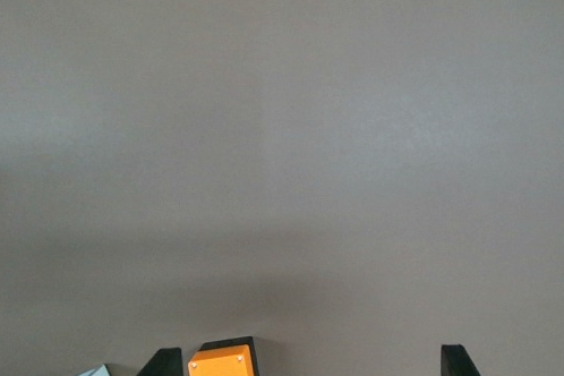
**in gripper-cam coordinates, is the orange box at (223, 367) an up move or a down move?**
down

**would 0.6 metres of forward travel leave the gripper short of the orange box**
no

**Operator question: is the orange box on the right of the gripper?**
no

